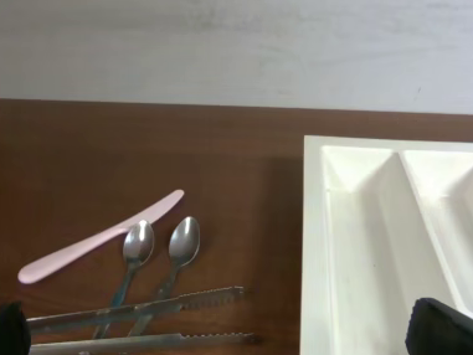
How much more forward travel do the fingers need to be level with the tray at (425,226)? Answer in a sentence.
Ignoring sideways offset, the tray is ahead of the fingertips along the approach axis by 18.8 centimeters.
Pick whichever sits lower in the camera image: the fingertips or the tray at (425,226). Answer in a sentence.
In the camera image, the fingertips appear lower than the tray at (425,226).
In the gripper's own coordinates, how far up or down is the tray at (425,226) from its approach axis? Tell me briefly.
Shift 9.4 centimeters down.
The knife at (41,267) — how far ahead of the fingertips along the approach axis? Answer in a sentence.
Depth-wise, along the approach, the knife at (41,267) lies in front of the fingers by 20.6 centimeters.
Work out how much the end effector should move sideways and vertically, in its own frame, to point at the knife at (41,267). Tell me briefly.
Go 15.5 centimeters left and 14.8 centimeters down.
